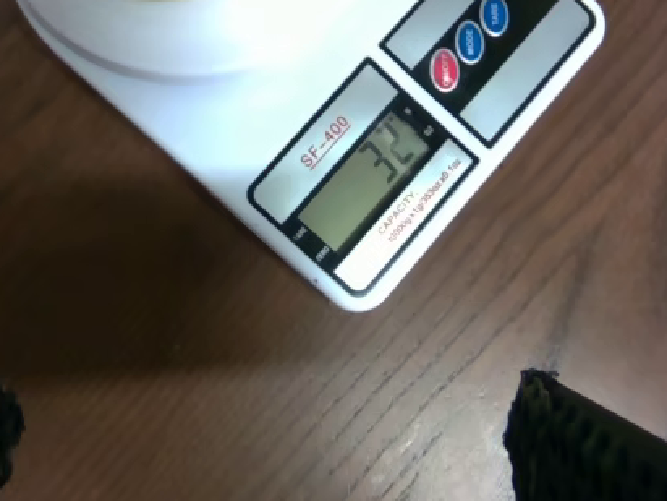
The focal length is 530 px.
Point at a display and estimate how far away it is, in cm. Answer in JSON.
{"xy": [381, 166], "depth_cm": 18.7}
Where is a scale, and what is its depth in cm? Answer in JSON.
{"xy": [340, 85], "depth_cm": 18.8}
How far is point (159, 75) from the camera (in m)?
0.18
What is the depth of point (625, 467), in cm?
7.0
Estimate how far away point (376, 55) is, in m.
0.19
